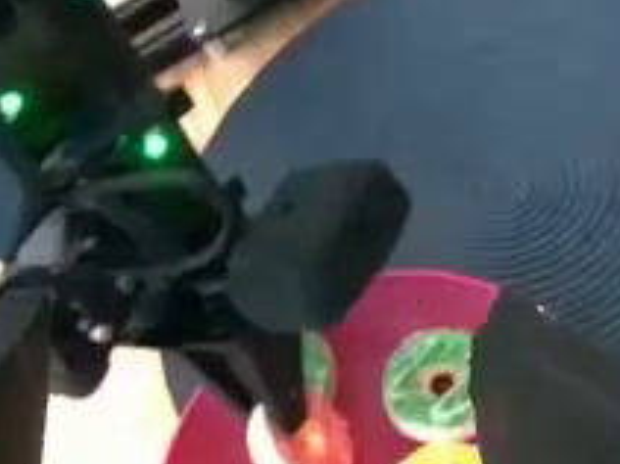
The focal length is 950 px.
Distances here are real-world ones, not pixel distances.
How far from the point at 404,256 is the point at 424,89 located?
105 millimetres

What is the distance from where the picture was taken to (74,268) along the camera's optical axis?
0.300 m

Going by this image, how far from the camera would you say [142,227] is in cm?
32.3

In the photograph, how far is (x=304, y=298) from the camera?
0.287 m

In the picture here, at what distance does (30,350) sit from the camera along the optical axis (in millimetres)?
90

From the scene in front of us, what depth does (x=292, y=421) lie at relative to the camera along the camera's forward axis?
1.277 ft

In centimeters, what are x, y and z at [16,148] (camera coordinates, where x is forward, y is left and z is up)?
(26.1, 8.4, 2.4)

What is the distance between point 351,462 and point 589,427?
339 mm

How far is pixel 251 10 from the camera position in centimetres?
60.2

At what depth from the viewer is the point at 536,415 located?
9.4cm

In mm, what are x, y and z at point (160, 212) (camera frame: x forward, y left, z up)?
(326, 53, 7)

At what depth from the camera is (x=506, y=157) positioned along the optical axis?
1.548 feet

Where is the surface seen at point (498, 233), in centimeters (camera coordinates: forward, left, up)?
(45.1, -8.4, 0.0)

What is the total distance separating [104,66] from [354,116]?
0.778 ft

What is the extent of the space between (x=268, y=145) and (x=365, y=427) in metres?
0.188

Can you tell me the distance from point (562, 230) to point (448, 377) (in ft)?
0.287

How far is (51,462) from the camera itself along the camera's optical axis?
0.497 m
